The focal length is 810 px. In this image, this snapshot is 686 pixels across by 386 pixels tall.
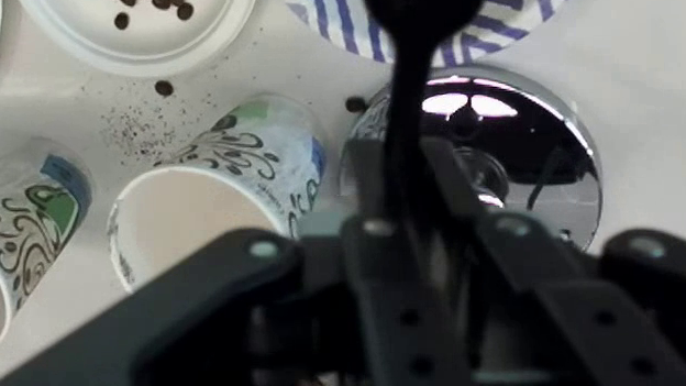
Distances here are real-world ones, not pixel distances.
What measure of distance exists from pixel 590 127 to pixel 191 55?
199 millimetres

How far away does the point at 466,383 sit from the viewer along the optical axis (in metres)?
0.091

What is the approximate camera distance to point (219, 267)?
11.6cm

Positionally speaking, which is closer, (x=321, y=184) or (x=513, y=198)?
(x=513, y=198)

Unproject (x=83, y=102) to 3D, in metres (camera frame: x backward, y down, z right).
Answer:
(-0.455, -0.052, -0.152)

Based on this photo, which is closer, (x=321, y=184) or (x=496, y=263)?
(x=496, y=263)

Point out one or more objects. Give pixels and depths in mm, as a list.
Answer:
- ladle (413, 37): 146 mm

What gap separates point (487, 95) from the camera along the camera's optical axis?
15.20 inches

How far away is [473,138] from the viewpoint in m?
0.397

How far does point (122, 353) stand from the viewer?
0.097 meters

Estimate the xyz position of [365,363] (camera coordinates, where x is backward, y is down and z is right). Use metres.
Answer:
(-0.094, 0.019, 0.002)

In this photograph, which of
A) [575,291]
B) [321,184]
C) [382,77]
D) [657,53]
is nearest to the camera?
[575,291]

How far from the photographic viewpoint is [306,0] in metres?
0.360

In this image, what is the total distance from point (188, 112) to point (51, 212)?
94mm

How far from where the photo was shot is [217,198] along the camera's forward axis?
43.2cm

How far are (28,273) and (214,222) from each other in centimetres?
10.0

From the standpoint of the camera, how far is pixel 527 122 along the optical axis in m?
0.388

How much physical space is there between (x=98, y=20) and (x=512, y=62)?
218 mm
